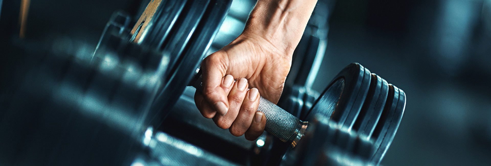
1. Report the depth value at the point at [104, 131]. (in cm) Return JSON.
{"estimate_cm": 38.9}
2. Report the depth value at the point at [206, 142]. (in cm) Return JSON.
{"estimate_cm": 71.6}
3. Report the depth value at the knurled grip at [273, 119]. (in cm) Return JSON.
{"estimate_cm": 52.1}
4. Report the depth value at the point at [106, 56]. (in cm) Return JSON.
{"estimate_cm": 39.4}
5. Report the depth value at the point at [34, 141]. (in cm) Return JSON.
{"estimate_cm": 38.4}
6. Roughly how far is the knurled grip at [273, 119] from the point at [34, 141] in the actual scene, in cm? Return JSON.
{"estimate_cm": 23.1}
